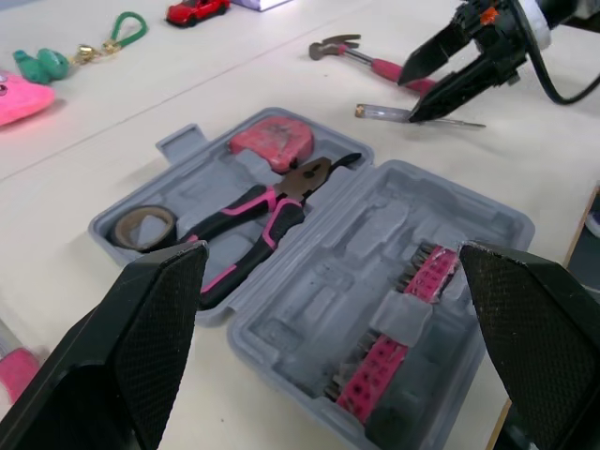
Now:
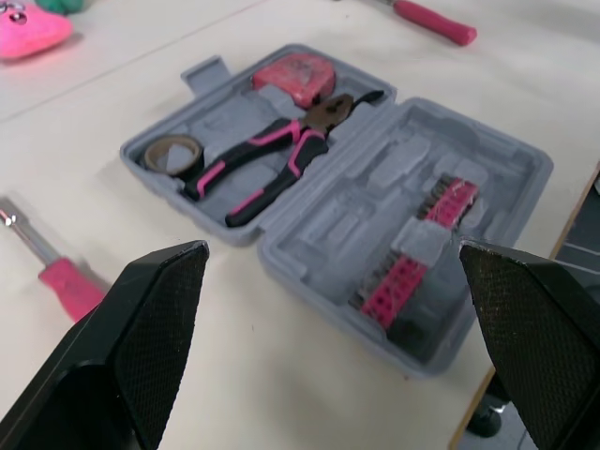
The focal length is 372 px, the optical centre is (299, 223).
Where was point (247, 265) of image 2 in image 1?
[219, 348]
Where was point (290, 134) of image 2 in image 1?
[265, 202]
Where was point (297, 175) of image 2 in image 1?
[272, 248]
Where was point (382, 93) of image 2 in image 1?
[359, 155]
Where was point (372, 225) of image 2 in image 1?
[350, 299]
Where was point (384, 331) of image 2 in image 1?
[362, 426]
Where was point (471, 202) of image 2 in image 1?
[452, 272]
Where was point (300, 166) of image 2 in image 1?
[275, 237]
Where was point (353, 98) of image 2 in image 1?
[331, 161]
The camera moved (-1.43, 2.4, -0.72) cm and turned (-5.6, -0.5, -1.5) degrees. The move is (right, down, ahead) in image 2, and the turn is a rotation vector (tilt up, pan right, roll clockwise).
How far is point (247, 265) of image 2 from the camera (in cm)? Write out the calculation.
Match in image 1: (219, 348)
Lens distortion: small
Corrected for the turn = (219, 348) rotated by (5.6, 0.5, 1.5) degrees = (222, 307)
Parallax in y = 307 − 265 = 42 px
Pixels from centre = 307 − 223 = 84 px
Depth = (focal length × move down − pixels from centre × move ahead) / parallax = (372 × 2.4 − 84 × (-0.72)) / 42 = (892.8 − (-60.48)) / 42 = 953.28 / 42 = 22.7 cm
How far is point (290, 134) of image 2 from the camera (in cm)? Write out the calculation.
Match in image 1: (265, 202)
Lens distortion: small
Corrected for the turn = (265, 202) rotated by (5.6, 0.5, 1.5) degrees = (269, 164)
Parallax in y = 164 − 134 = 30 px
Pixels from centre = 164 − 223 = -59 px
Depth = (focal length × move down − pixels from centre × move ahead) / parallax = (372 × 2.4 − (-59) × (-0.72)) / 30 = (892.8 − 42.48) / 30 = 850.32 / 30 = 28.3 cm
